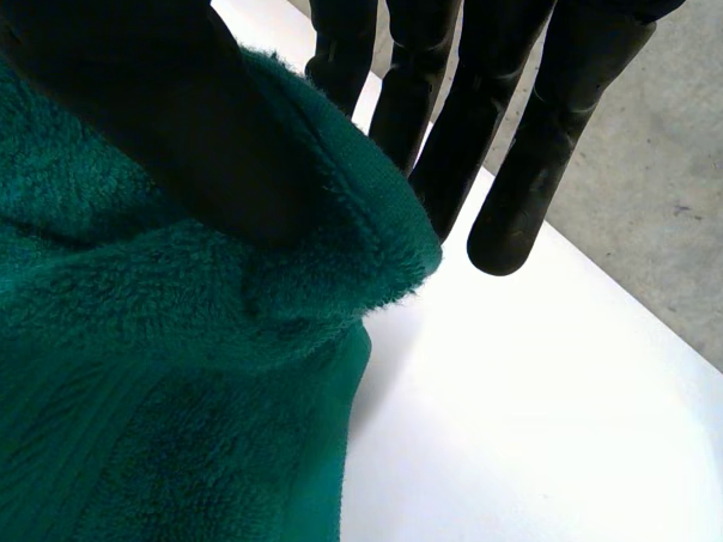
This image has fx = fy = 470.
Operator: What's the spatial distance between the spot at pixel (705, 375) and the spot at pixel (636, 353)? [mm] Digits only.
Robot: 110
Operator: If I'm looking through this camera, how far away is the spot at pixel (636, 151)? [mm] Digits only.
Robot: 520
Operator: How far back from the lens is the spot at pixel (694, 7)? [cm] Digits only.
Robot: 45.7
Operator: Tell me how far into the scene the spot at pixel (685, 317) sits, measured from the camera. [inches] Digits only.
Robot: 21.8
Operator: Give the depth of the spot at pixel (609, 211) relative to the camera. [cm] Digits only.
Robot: 55.2
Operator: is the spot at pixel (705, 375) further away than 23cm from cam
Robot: Yep
